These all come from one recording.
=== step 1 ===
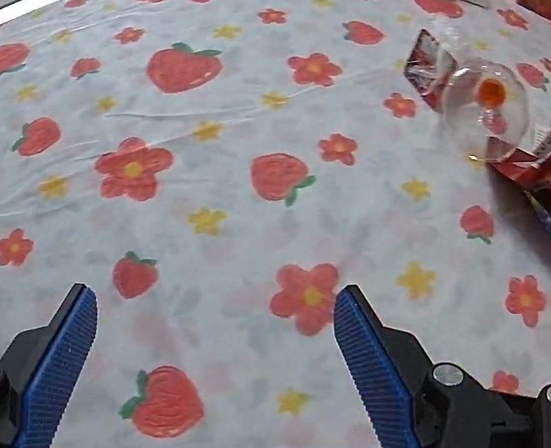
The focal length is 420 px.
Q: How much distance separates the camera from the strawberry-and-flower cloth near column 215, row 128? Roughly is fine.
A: 0.36 meters
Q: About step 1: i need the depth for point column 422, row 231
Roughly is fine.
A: 0.32 meters
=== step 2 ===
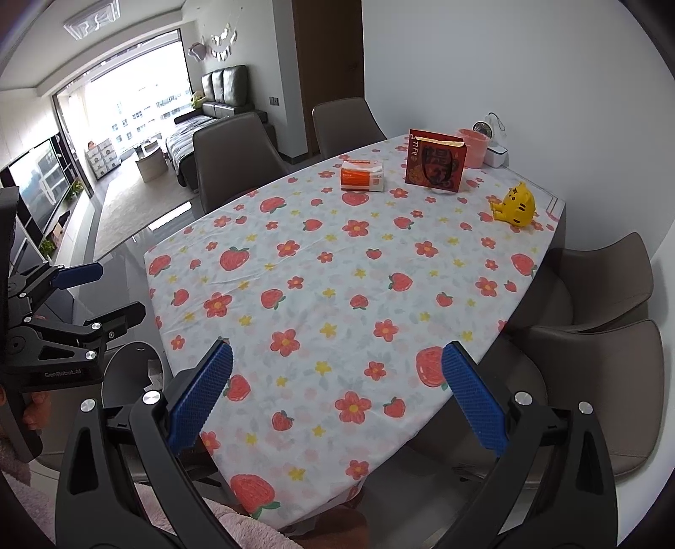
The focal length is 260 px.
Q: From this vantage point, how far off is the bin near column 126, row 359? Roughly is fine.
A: 0.46 meters
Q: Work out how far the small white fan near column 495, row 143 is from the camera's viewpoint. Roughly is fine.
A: 0.88 meters
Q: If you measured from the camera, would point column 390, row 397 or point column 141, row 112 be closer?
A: point column 390, row 397
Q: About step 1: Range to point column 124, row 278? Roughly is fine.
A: 0.29 meters
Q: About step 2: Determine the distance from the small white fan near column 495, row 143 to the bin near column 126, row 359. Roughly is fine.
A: 1.51 meters
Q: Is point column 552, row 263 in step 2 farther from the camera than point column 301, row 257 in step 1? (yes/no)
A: yes
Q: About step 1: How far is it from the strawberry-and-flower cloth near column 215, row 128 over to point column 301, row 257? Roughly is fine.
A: 0.14 meters
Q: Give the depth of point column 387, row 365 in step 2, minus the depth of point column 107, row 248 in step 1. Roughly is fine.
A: 0.11 meters
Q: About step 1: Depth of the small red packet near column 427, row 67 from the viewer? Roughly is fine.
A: 0.38 meters
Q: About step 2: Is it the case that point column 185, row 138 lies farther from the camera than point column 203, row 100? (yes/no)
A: no
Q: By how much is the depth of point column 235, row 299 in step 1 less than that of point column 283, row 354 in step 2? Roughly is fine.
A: 0.15 meters
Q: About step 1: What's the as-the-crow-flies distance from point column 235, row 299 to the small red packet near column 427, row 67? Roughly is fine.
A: 0.29 meters
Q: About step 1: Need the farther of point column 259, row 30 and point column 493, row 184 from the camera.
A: point column 259, row 30
